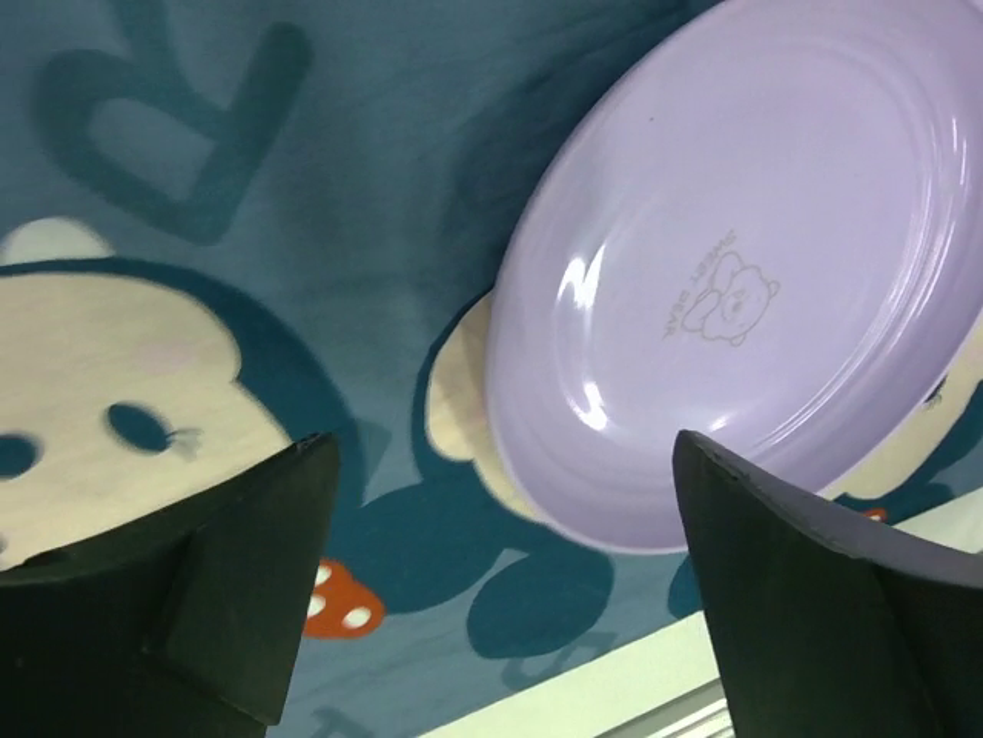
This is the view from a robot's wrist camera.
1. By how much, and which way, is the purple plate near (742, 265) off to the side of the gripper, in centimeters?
right by 8.2
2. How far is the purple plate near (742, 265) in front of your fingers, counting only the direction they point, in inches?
3.1
